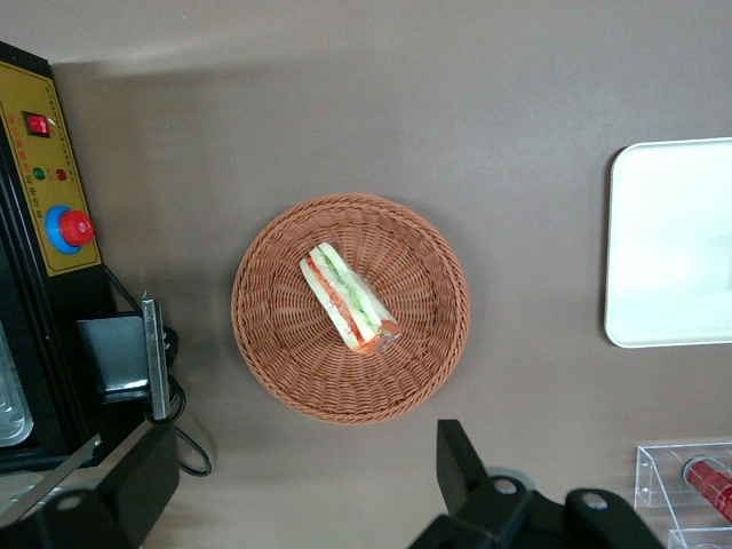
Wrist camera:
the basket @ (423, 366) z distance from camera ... 22.8 inches
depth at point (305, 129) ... 22.0 inches
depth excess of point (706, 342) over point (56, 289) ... 3.9 inches
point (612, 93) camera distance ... 21.2 inches
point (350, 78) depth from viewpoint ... 21.4 inches
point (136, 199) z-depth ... 22.9 inches
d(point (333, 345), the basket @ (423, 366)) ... 4.9 inches
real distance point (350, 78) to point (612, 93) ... 12.6 inches
